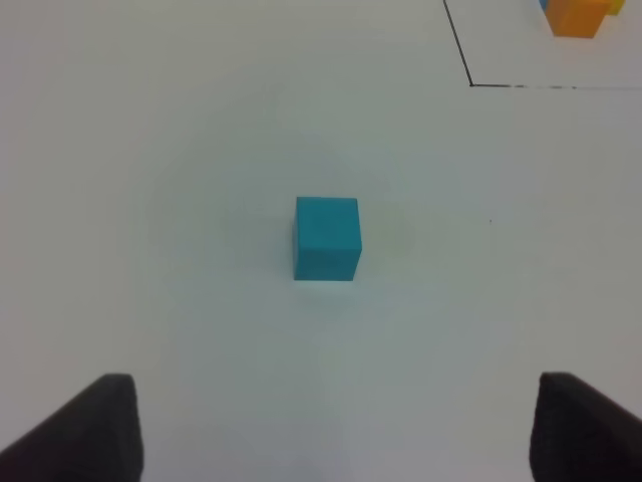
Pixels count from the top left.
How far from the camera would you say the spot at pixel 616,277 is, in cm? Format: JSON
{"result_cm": 42.4}

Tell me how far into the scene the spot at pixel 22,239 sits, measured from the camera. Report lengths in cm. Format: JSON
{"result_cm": 39.2}

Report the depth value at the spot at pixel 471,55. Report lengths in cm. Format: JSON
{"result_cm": 54.2}

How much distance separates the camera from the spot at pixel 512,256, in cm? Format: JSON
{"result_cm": 42.5}

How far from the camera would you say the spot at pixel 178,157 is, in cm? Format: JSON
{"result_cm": 44.3}

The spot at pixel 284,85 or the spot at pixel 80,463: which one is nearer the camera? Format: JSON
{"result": "spot at pixel 80,463"}

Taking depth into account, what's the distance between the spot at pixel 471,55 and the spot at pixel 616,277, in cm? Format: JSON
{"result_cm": 23.5}

